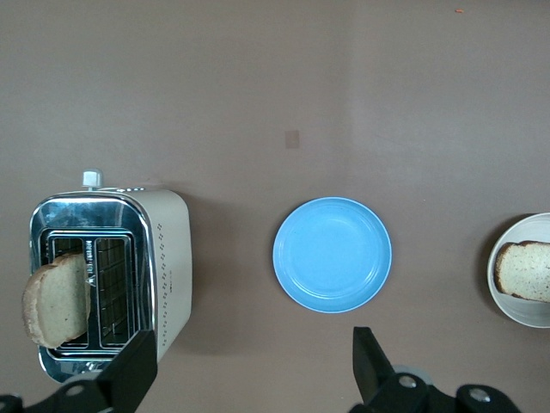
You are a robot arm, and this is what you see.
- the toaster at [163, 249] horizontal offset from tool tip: 14.1 centimeters left.
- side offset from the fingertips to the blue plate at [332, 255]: 10.3 centimeters right.
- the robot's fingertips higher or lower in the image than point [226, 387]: Higher.
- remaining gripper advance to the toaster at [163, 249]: 27.4 centimeters.
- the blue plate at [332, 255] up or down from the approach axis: Down.
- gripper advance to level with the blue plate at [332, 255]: 40.4 centimeters.
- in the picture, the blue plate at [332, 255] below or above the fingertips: Above.
